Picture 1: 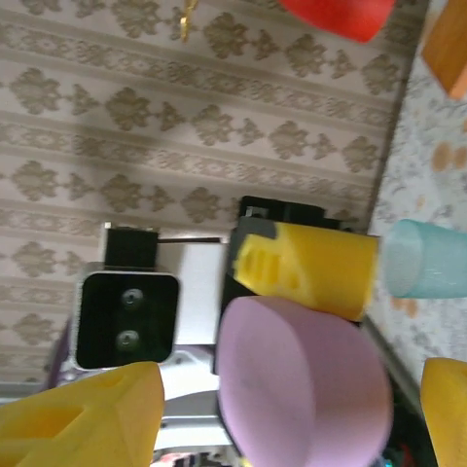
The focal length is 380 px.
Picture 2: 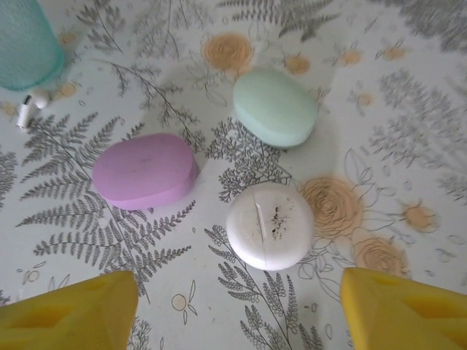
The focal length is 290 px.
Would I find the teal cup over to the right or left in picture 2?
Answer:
left
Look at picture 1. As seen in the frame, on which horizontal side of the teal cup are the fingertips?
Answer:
left
